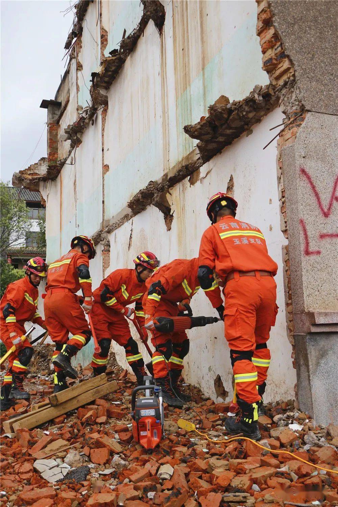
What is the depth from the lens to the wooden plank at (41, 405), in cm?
490.6
